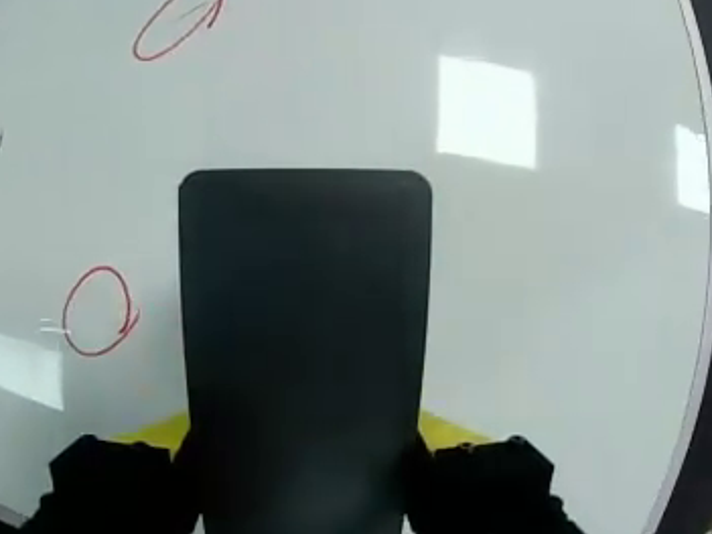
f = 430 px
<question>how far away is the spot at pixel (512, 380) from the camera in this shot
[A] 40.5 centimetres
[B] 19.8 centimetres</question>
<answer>B</answer>
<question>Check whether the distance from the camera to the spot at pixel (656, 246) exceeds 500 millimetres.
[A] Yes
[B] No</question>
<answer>B</answer>
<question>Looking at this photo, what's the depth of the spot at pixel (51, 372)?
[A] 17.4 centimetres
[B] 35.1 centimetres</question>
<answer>A</answer>
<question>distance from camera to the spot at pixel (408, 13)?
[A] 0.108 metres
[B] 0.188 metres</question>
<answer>B</answer>
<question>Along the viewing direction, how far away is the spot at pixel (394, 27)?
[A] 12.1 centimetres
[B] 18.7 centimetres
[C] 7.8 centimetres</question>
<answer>B</answer>
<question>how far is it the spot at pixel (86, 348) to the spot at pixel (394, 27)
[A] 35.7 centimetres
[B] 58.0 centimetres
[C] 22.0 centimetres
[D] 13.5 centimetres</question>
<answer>C</answer>
